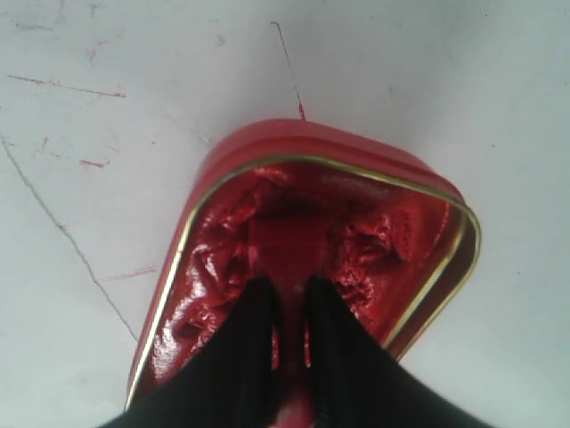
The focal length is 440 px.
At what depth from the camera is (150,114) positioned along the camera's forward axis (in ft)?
0.555

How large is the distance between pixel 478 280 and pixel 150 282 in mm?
154

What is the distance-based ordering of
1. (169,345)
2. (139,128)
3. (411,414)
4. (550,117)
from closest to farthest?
(411,414), (169,345), (139,128), (550,117)

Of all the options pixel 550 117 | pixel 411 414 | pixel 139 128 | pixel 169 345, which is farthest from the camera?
pixel 550 117

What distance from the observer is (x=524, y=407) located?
245 millimetres

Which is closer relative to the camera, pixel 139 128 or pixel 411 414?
pixel 411 414

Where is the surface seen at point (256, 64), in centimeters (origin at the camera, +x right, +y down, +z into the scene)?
(-1.1, -5.0, 17.1)

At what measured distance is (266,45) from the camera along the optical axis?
0.169 metres

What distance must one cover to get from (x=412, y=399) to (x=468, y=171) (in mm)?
152

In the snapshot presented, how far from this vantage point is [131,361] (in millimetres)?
195

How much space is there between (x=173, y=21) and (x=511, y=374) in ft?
0.784

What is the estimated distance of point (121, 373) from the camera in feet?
0.642

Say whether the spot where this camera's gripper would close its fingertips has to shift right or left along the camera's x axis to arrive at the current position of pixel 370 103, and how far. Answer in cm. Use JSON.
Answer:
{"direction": "right", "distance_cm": 3.4}

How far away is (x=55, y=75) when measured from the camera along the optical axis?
161mm

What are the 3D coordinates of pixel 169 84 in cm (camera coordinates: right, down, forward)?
(-4.3, -4.2, 16.8)

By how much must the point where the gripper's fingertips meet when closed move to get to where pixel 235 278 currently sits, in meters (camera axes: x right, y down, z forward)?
(-0.017, -0.005, 0.019)

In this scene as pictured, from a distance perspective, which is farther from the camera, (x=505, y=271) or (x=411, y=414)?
(x=505, y=271)

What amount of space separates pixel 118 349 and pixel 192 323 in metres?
0.070

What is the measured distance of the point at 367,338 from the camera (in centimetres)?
8.6

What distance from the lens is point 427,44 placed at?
0.588 ft

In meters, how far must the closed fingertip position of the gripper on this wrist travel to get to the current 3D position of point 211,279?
0.030

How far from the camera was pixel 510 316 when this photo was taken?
8.87 inches

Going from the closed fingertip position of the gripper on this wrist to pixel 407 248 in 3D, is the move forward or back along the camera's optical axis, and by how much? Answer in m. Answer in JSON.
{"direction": "forward", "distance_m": 0.024}

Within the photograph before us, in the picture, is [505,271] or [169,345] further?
[505,271]

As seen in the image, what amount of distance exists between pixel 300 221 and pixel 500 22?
5.04 inches

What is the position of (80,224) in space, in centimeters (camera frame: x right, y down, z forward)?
(-8.1, 1.2, 17.6)

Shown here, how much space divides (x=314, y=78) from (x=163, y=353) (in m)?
0.115
